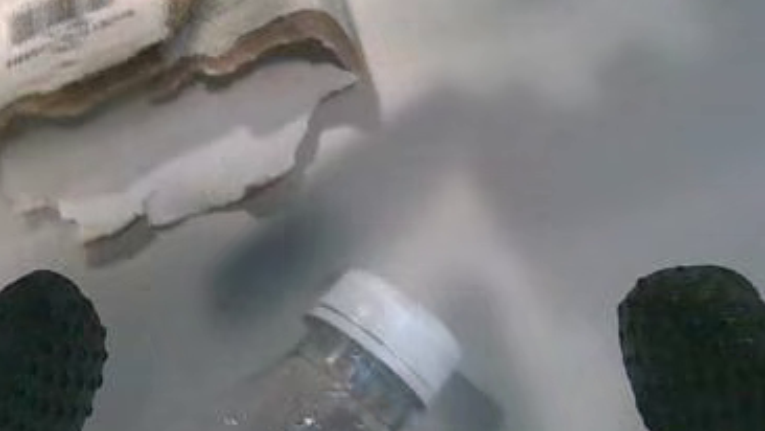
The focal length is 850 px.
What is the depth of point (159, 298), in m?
0.210
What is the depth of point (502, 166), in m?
0.191
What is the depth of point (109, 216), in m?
0.217
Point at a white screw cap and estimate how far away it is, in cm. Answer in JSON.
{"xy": [364, 308], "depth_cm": 16.4}
